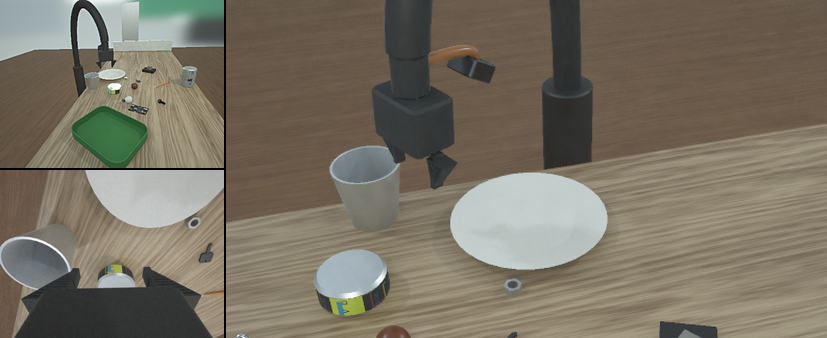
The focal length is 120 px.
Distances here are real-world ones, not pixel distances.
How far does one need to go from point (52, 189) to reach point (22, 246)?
0.328 ft

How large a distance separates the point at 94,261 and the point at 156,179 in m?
0.185

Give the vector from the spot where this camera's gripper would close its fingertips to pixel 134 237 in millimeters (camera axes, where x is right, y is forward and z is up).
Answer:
(44, 100, 51)

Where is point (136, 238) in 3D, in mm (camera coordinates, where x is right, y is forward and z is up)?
(49, 230, 30)

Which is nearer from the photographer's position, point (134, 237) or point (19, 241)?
point (19, 241)

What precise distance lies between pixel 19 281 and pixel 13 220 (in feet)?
3.367

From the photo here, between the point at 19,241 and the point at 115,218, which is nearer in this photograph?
the point at 19,241

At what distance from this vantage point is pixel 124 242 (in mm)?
234

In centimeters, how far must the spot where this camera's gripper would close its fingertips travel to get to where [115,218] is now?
11.6

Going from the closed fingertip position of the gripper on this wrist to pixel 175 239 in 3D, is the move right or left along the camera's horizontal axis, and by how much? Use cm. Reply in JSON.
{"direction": "right", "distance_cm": 12.5}

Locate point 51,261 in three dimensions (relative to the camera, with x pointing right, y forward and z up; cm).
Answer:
(-11.4, 22.4, -1.4)

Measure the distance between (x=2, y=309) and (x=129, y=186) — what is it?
2.179 m

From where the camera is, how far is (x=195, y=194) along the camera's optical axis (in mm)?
178

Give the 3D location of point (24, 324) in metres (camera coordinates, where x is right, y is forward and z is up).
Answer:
(-0.039, 0.053, -0.031)

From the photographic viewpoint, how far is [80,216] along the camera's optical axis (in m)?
0.208

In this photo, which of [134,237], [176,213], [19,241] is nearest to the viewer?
[19,241]

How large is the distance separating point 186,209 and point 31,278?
0.267 meters

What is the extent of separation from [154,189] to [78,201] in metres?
0.122

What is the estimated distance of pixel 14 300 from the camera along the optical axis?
4.785 feet

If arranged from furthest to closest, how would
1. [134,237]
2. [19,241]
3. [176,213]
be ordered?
1. [134,237]
2. [176,213]
3. [19,241]

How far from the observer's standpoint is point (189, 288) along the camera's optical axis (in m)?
0.304

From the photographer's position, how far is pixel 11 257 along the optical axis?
16.6 cm

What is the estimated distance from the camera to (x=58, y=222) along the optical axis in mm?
214

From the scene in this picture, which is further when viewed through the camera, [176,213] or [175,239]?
[175,239]

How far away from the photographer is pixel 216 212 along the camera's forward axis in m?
0.202

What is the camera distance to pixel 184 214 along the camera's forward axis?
19.0 centimetres
